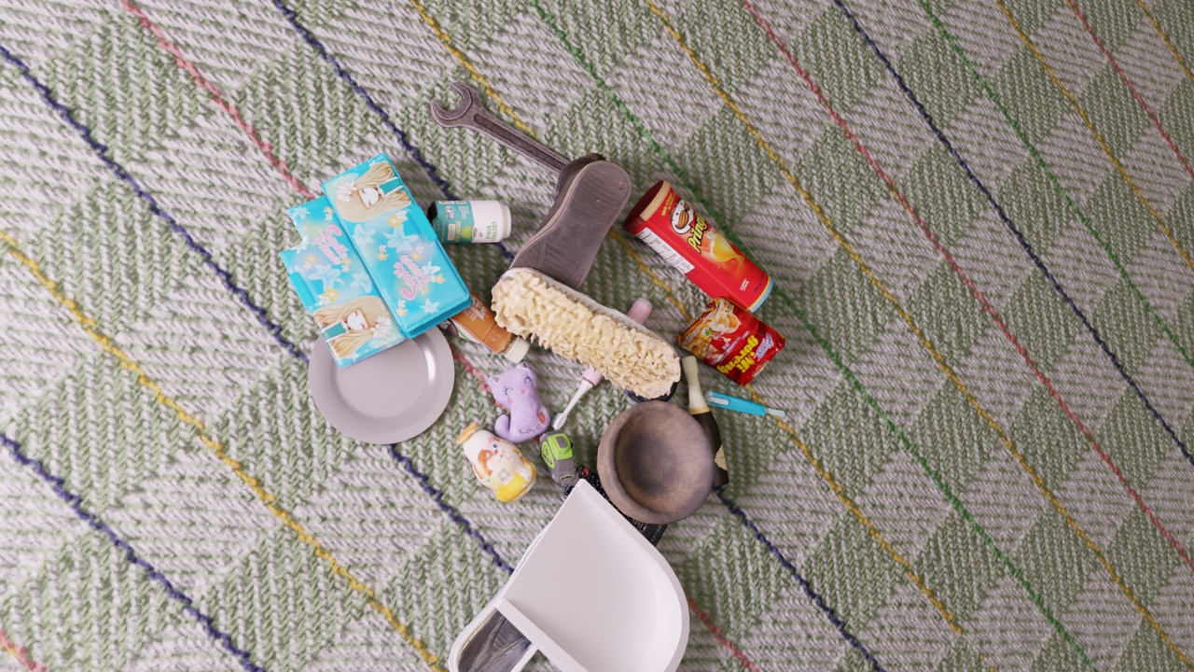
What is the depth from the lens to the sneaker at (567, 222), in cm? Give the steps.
Edges: (608, 160), (547, 275)
Actual size across the line of sight ≈ 17.4 cm
Size in the image = √((608 − 547)² + (275 − 160)²) = 130 px
Focal length ≈ 860 px
Distance from the camera = focal length × actual size / size in the image = 860 × 17.4 / 130 = 115.1 cm
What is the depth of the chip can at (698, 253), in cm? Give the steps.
Edges: (638, 199), (758, 309)
Actual size across the line of sight ≈ 22.8 cm
Size in the image = √((758 − 638)² + (309 − 199)²) = 163 px
Distance from the camera = focal length × actual size / size in the image = 860 × 22.8 / 163 = 120.3 cm
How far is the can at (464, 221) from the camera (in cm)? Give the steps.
Edges: (428, 218), (511, 218)
Actual size across the line of sight ≈ 10.8 cm
Size in the image = 511 − 428 = 83 px
Distance from the camera = focal length × actual size / size in the image = 860 × 10.8 / 83 = 111.9 cm
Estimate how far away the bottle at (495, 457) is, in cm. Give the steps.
Edges: (463, 429), (526, 492)
Actual size across the line of sight ≈ 11.3 cm
Size in the image = √((526 − 463)² + (492 − 429)²) = 89 px
Distance from the camera = focal length × actual size / size in the image = 860 × 11.3 / 89 = 109.2 cm
